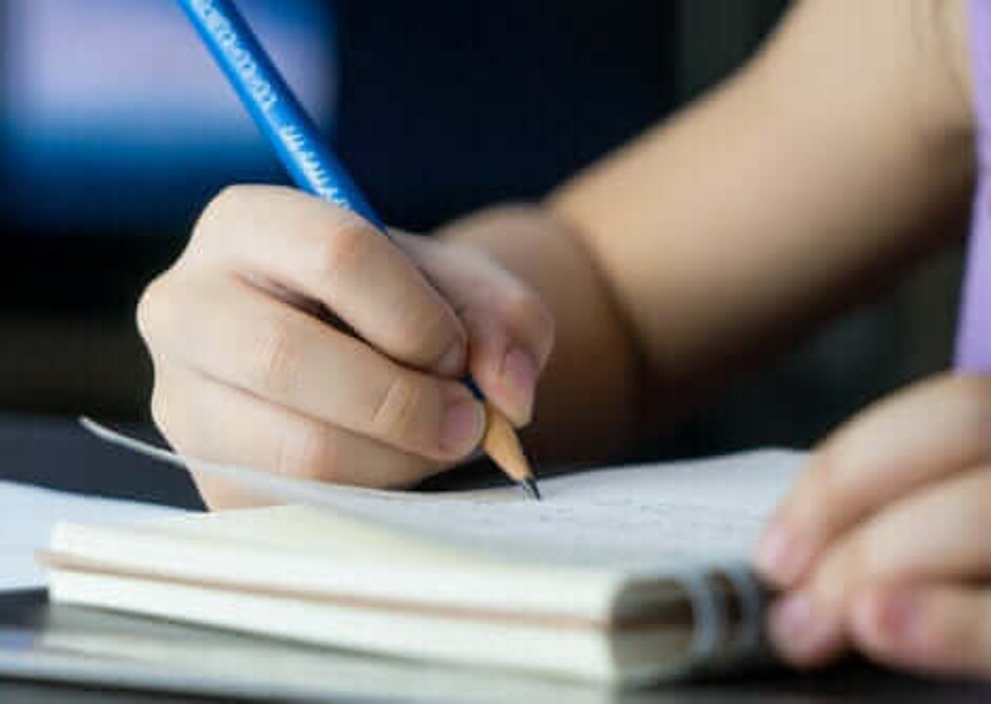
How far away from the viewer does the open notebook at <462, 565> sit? 0.439 m
